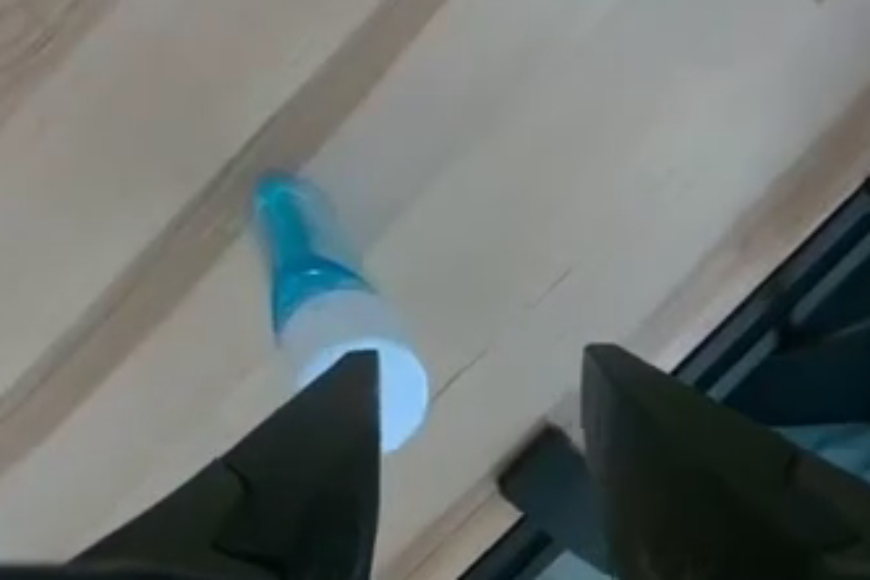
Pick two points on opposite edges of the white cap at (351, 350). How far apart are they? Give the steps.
Actual size ≈ 2.9 cm
Edges: (296, 309), (427, 408)
Apparent size = √((427 − 296)² + (408 − 309)²) = 164 px
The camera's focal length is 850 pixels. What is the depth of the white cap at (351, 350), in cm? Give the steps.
Depth = focal length × actual size ÷ apparent size = 850 × 2.9 ÷ 164 = 15.0 cm
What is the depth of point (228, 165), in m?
0.210
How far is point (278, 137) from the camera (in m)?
0.211
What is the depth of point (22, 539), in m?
0.226
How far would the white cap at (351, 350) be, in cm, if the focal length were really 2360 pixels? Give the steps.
Depth = focal length × actual size ÷ apparent size = 2360 × 2.9 ÷ 164 = 41.7 cm
